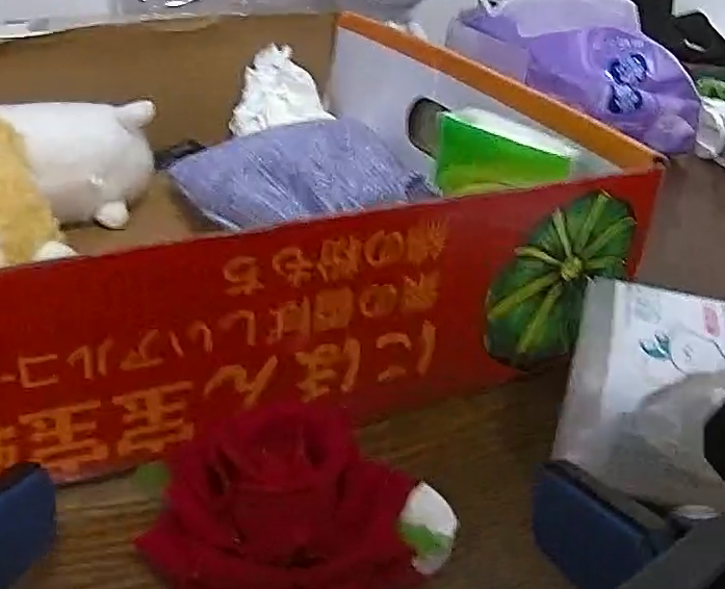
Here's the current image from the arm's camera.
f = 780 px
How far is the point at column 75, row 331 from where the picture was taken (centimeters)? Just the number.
15.4
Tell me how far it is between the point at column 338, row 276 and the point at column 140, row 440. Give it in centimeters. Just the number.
6.2
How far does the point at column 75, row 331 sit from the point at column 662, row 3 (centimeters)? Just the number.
53.5
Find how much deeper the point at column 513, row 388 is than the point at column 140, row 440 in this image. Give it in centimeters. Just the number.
6.0
